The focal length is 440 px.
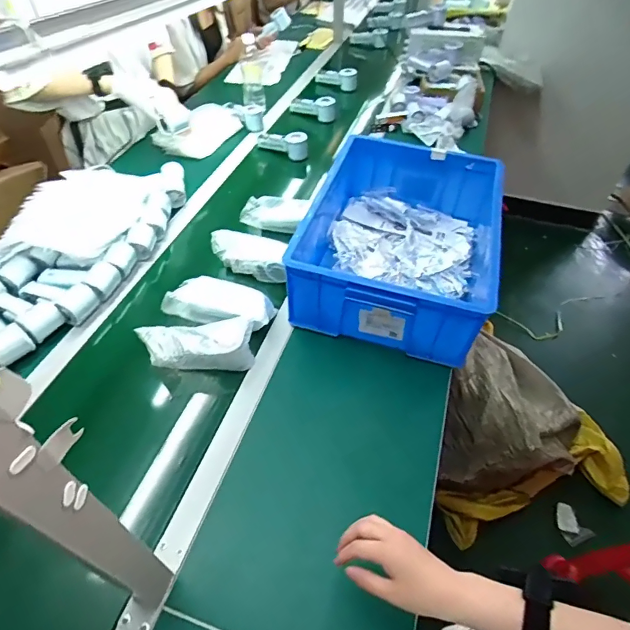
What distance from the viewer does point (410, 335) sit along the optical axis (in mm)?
753

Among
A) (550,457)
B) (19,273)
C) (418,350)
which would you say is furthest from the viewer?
(550,457)

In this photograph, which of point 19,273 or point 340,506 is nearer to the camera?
point 340,506

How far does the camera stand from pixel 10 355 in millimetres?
738

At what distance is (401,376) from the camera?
31.95 inches

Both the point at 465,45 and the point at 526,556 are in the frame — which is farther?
the point at 465,45

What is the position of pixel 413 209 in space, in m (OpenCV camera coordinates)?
(0.236, -0.252, 1.031)

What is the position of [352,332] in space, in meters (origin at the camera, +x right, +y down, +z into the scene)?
(0.068, 0.031, 0.793)

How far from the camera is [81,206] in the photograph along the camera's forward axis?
922mm

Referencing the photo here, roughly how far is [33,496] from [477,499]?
48.10 inches

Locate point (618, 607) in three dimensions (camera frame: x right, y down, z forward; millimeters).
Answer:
(699, 673, 1001)

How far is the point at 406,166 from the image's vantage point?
99.4cm

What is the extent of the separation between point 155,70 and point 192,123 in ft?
0.58

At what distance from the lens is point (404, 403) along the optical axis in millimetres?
818

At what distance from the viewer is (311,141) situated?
1.40 meters

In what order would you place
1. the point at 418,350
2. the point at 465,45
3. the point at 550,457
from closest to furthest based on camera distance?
1. the point at 418,350
2. the point at 550,457
3. the point at 465,45

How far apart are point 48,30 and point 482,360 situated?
1.18 meters

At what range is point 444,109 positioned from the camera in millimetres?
1354

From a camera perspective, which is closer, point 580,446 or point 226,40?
point 580,446

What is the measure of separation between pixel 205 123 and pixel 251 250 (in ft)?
1.92

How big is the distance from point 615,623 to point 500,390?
2.793 ft

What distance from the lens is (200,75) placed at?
1.65m

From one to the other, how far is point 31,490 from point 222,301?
1.784 ft
